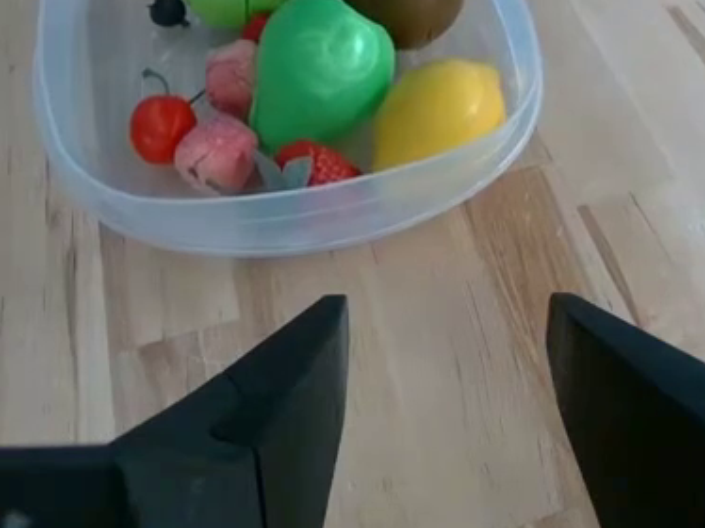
> Put a dot at the midpoint of the lemon at pixel x=436, y=112 and the produce at pixel x=321, y=63: is the lemon at pixel x=436, y=112 to the dot's left or right?
right
> If someone said the lemon at pixel x=436, y=112 is to the right of the produce at pixel x=321, y=63 in this photo, would they be right?
yes
